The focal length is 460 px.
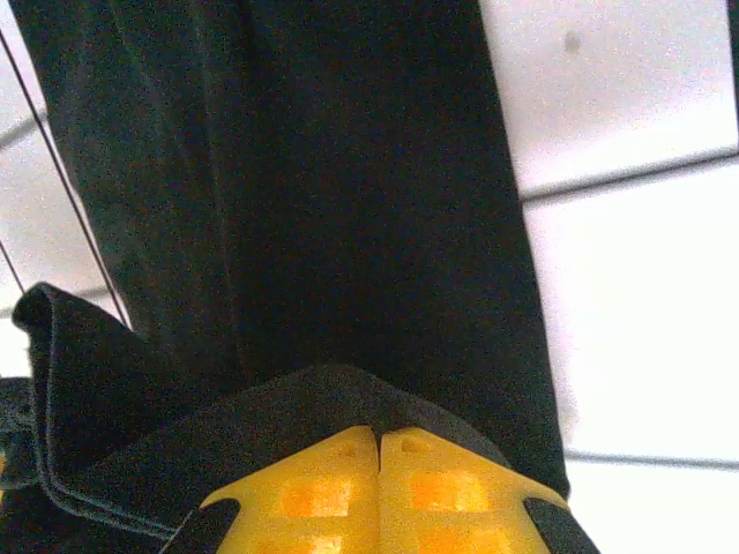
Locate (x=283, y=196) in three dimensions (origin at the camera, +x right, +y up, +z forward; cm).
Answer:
(-3.4, 3.4, 18.3)

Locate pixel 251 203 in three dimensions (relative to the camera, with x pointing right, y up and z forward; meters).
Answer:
(-0.048, 0.032, 0.184)

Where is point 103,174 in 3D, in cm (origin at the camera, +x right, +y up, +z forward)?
(-13.7, 5.5, 23.2)

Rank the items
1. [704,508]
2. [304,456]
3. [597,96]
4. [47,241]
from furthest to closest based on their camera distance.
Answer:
[47,241] > [704,508] > [597,96] > [304,456]

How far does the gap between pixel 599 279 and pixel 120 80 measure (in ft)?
0.709

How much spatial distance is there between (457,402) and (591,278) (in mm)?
67

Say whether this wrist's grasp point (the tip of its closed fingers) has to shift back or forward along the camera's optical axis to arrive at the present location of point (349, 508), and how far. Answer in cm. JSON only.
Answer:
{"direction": "back", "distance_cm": 2.9}

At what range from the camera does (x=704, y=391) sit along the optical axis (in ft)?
0.475

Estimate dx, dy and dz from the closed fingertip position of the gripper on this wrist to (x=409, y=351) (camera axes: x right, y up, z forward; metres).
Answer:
(0.014, 0.007, 0.086)

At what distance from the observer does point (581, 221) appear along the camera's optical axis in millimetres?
145

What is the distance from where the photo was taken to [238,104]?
17.2cm

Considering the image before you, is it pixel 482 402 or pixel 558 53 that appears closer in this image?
pixel 558 53

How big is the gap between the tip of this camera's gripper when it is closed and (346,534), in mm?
38

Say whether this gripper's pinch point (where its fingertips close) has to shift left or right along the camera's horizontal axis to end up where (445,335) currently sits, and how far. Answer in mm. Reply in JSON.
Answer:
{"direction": "right", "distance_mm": 26}

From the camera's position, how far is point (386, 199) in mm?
164

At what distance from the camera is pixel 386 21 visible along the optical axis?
0.477ft

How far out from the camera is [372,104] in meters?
0.156

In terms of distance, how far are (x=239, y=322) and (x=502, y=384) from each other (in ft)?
0.370

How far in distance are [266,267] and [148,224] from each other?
3.15 inches

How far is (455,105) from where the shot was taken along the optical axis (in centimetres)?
14.6

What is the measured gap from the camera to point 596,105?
0.435 feet

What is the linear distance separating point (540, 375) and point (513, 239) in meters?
0.050

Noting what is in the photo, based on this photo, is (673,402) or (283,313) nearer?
(673,402)

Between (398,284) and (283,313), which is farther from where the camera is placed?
(283,313)

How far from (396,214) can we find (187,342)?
0.457ft

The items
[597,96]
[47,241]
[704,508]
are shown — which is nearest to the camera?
[597,96]

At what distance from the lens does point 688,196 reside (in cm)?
13.0
